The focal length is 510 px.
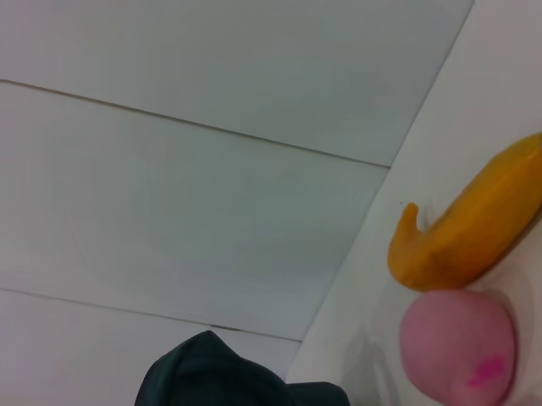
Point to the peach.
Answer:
(457, 342)

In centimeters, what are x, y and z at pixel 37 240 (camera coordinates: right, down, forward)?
(-29.9, 4.5, 64.8)

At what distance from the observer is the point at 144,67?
473mm

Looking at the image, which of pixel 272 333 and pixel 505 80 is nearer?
pixel 505 80

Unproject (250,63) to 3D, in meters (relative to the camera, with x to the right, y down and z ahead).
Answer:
(-0.024, -0.129, 0.467)

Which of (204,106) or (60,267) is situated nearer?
(204,106)

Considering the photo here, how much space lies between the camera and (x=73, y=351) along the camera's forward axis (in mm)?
844

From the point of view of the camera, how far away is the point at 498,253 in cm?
29.3

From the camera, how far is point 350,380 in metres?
0.525

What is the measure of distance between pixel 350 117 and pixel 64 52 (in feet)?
0.889

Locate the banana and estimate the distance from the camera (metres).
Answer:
[466,229], 0.286 metres

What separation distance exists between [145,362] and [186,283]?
23.8 cm

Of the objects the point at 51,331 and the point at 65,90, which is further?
the point at 51,331

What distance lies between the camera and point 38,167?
562mm

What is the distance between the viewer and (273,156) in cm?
54.3

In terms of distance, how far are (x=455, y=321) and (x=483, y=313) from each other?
0.053 feet

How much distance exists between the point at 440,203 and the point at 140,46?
0.291m

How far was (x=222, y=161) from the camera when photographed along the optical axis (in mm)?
548

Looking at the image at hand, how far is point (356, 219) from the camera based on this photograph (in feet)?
2.017
